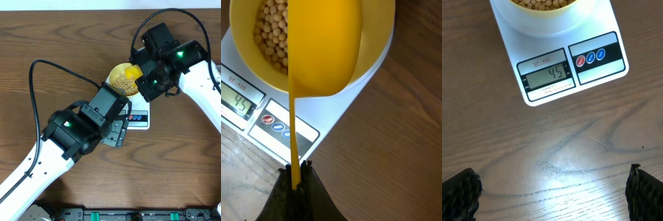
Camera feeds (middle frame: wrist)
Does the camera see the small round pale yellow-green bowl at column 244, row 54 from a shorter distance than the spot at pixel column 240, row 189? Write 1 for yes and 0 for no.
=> 1
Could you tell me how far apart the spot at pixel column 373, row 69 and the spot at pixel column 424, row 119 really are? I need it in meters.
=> They're about 0.087 m apart.
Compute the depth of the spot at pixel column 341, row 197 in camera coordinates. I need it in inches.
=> It's 10.8 in away.
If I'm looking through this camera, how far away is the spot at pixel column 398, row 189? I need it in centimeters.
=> It's roughly 27.5 cm from the lens.
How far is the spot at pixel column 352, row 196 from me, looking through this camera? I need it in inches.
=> It's roughly 10.8 in from the lens.
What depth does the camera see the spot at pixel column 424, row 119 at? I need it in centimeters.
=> I'd estimate 25.9 cm.
